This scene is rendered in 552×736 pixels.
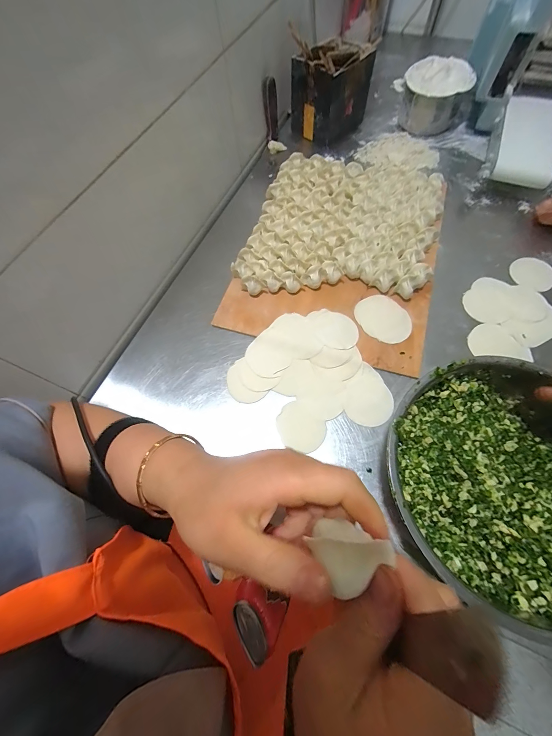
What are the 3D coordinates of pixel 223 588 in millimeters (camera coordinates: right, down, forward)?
(-57, 239, 309)

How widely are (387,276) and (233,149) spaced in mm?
431

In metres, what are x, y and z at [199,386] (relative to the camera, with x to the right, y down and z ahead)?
(-0.125, 0.031, 0.465)

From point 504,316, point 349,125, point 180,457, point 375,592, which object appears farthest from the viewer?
point 349,125

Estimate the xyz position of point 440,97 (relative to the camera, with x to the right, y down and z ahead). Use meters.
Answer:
(0.367, -0.601, 0.636)

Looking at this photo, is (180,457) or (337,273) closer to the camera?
(180,457)

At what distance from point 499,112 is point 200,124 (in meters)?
0.652

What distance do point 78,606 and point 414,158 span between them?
89.5 cm

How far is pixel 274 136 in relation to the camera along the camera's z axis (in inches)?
28.02

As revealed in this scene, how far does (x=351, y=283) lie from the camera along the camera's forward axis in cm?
52.5

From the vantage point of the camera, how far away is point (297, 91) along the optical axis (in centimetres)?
64.8

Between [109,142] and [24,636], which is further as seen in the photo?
[109,142]

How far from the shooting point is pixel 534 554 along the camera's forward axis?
307 mm

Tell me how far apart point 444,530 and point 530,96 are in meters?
0.931

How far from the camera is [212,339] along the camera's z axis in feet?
1.641

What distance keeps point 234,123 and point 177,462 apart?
0.685m

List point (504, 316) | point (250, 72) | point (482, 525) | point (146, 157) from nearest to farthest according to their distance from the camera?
point (482, 525) → point (146, 157) → point (504, 316) → point (250, 72)

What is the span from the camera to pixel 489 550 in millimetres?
321

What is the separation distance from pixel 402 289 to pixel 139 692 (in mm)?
543

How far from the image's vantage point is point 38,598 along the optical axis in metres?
0.151

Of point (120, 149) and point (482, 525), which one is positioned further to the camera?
point (120, 149)

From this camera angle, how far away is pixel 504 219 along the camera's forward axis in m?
0.578

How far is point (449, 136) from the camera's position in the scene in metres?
0.698
